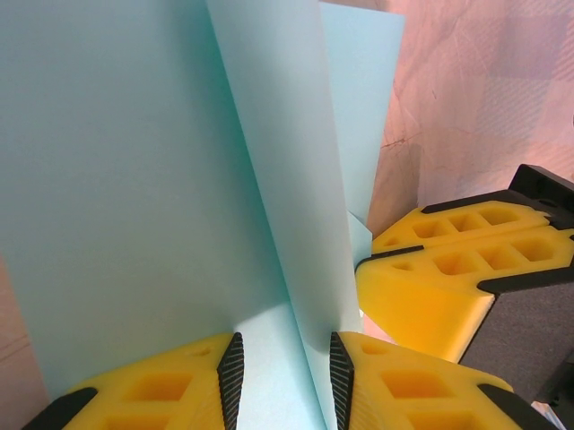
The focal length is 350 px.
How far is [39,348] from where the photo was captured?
0.192 ft

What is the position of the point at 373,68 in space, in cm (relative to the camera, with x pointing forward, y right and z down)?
(9.5, 2.5, -4.0)

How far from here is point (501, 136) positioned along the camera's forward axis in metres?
0.198

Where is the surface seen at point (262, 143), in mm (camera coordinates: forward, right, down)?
(69, -4, -14)

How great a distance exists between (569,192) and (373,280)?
0.275 ft

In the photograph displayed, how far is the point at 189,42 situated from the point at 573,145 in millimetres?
480

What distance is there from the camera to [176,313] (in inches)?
3.02

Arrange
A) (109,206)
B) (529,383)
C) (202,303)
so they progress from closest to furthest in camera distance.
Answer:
(109,206)
(202,303)
(529,383)

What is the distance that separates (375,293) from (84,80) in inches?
3.78

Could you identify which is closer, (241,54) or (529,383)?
(241,54)

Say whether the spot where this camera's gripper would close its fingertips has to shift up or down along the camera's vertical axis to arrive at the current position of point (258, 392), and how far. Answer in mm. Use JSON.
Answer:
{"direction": "down", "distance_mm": 19}

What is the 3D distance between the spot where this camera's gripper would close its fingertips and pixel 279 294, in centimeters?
1.5

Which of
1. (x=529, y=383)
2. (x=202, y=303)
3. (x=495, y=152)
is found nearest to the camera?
(x=202, y=303)

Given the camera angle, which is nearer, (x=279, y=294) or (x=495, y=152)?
(x=279, y=294)

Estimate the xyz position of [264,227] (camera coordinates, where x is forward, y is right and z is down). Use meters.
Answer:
(0.087, -0.004, 0.003)

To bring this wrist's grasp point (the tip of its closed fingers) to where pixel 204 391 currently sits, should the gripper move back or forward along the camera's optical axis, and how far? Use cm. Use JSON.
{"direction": "back", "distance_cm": 3.1}

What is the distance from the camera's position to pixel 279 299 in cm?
10.1

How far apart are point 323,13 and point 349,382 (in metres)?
0.079

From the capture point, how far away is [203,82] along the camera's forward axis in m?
0.064

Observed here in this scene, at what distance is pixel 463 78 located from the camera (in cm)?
14.0

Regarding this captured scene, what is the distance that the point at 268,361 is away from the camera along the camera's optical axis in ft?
0.350

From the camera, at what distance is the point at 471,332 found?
0.096 metres

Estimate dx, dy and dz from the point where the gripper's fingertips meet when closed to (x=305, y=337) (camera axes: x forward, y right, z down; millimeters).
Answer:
(8, 6, 0)

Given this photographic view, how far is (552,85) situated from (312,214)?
261 millimetres

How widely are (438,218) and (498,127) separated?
10.0 cm

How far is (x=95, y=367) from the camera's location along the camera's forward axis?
6.7cm

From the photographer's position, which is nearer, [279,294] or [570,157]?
[279,294]
